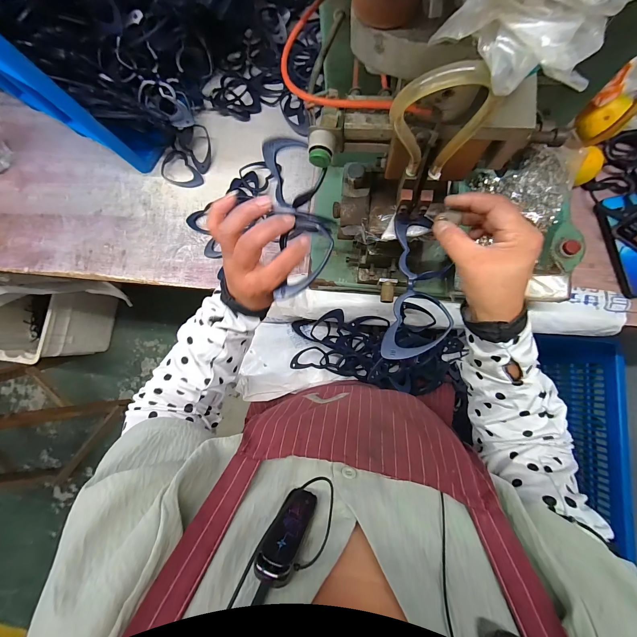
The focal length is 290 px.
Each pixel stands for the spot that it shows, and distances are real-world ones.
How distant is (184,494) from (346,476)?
12.8cm

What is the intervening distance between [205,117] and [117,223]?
0.258 meters

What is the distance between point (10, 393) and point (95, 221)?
1322 mm

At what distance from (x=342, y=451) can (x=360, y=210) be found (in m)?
0.243

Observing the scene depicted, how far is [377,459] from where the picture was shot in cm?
26.5

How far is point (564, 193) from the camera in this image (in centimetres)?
39.0

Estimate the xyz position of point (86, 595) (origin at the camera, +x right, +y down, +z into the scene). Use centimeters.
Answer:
(-12.9, 15.4, 16.1)

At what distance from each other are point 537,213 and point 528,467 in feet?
1.071

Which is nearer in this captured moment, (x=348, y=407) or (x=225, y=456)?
(x=225, y=456)

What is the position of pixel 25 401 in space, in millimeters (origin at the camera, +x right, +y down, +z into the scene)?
(-1287, 364, 1273)

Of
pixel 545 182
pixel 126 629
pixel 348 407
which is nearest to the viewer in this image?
pixel 126 629

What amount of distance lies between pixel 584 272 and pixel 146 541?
25.53 inches

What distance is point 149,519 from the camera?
186 mm

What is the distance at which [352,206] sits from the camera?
1.014 feet

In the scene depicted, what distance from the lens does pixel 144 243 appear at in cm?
52.7

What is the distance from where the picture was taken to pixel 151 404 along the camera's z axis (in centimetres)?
33.0

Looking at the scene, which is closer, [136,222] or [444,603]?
[444,603]

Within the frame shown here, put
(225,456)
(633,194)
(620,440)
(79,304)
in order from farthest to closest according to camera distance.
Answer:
(79,304), (620,440), (633,194), (225,456)

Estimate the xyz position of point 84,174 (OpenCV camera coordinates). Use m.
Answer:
(-0.451, -0.277, 0.557)

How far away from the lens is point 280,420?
0.969 feet

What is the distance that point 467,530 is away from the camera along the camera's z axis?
0.219 meters

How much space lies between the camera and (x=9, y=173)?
1.887ft

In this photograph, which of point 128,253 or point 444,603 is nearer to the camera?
point 444,603
